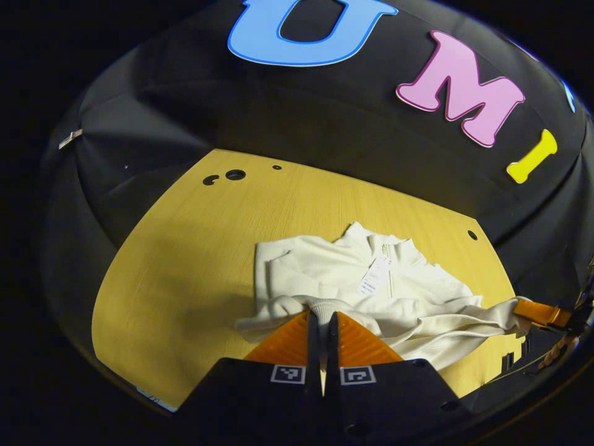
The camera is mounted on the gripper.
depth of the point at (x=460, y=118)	25.4 cm
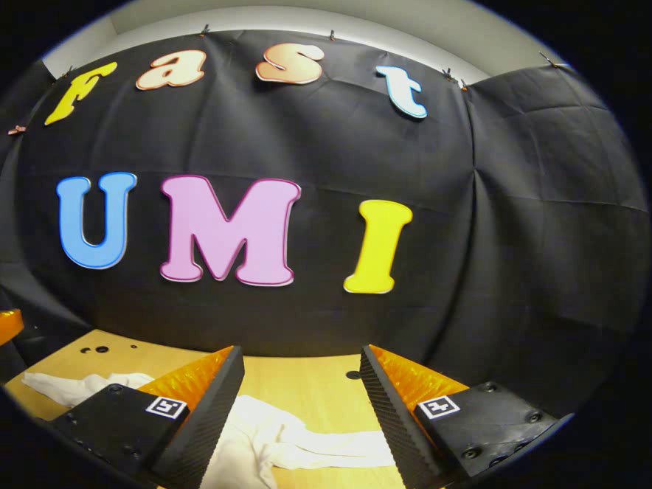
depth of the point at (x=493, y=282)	68.1 cm
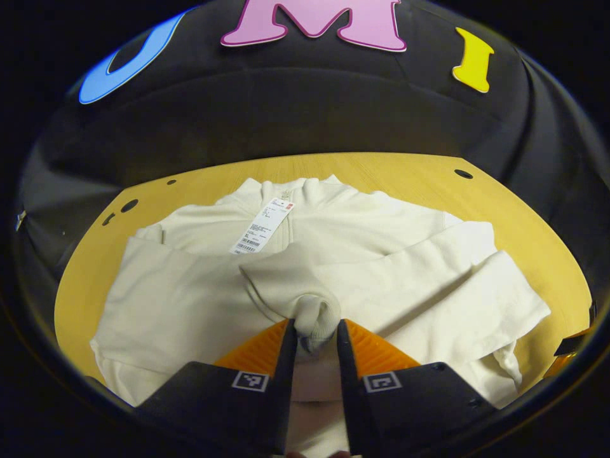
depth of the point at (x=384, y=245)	21.4 cm
